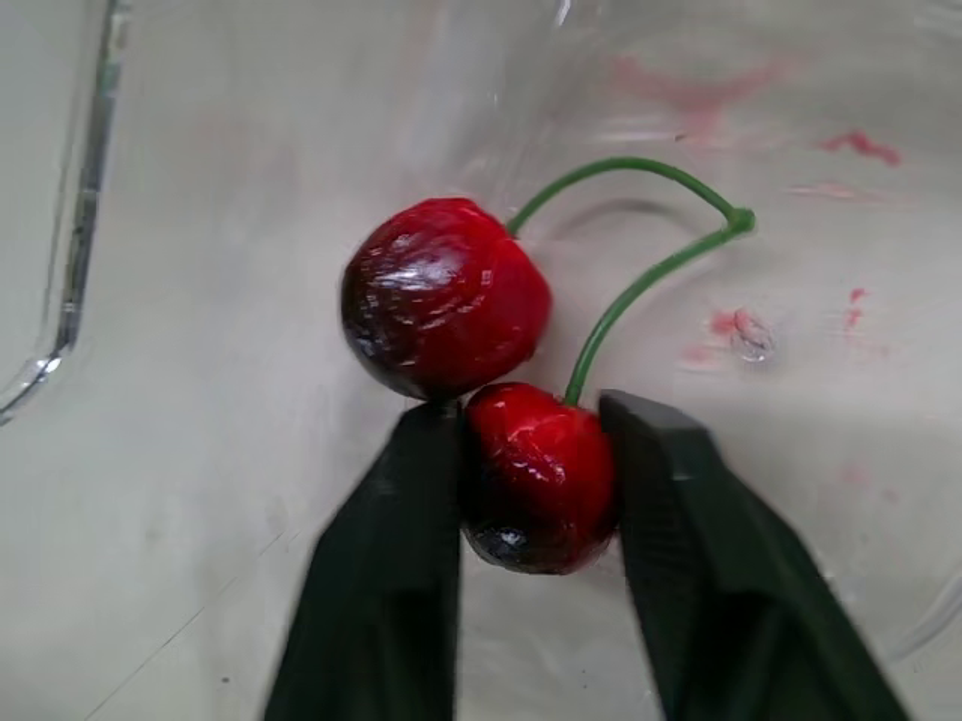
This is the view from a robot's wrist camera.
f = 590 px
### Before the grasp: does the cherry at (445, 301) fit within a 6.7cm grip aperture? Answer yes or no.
yes

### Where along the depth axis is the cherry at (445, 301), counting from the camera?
8.3cm

